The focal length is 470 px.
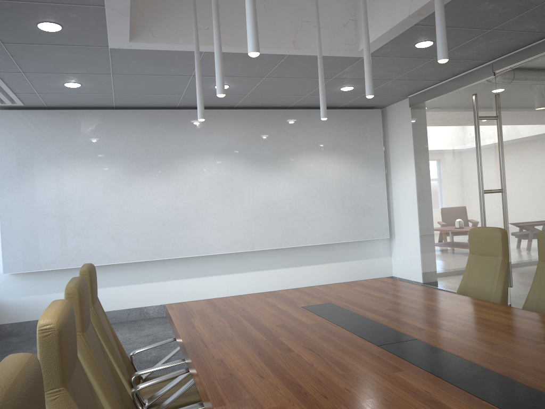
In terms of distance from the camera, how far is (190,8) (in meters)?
5.00

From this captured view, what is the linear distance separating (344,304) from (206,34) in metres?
3.17

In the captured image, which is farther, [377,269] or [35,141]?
[377,269]

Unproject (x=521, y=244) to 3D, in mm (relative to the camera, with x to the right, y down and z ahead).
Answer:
(3259, 526, 6182)

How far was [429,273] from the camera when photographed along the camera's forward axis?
810cm

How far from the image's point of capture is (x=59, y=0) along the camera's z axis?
3.81 meters

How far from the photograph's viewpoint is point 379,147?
9033 millimetres

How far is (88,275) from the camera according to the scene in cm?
313

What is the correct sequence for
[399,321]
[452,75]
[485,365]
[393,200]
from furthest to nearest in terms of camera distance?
[393,200] → [452,75] → [399,321] → [485,365]

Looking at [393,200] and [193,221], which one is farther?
[393,200]

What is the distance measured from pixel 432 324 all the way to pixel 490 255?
1587 millimetres

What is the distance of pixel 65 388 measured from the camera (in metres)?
1.64

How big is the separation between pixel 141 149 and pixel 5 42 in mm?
3202

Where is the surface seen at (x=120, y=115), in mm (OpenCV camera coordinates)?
(-2455, -1441, 7627)

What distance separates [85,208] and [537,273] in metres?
6.27

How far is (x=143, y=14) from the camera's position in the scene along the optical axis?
4859mm

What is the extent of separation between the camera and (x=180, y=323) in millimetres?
3547

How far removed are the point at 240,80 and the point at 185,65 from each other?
1047 millimetres

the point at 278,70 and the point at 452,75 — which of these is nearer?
the point at 278,70

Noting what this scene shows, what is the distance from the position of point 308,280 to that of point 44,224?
458 centimetres

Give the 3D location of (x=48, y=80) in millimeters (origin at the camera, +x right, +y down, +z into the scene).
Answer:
(-2834, -1567, 5976)

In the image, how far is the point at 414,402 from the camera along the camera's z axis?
191cm

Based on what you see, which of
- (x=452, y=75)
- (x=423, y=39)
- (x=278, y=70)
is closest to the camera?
(x=423, y=39)
